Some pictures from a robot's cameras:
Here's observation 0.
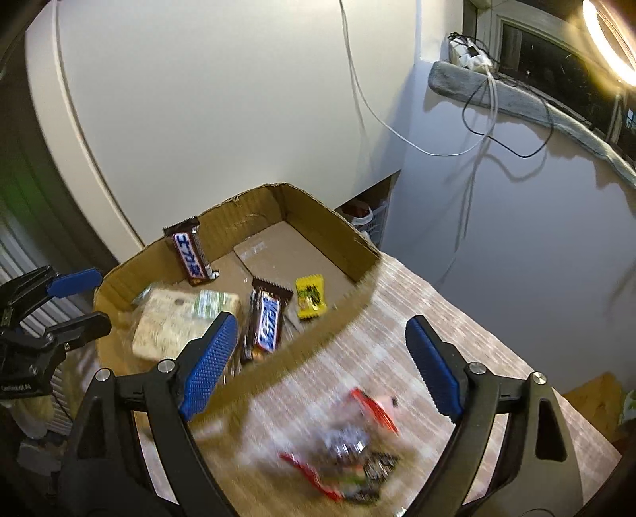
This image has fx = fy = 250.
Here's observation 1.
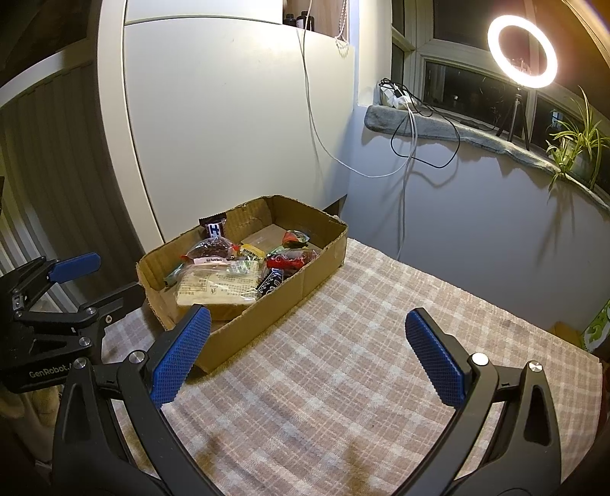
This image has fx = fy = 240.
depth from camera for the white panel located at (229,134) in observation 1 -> 36.8 cm from the camera.
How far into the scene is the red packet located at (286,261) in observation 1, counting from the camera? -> Maybe 27.6 cm.
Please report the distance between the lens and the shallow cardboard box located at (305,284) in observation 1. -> Its depth is about 27.6 cm.
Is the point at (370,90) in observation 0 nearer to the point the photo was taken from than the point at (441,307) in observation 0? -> no
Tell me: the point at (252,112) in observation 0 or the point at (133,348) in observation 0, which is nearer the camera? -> It's the point at (133,348) in observation 0.
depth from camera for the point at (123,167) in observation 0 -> That's 19.9 cm.
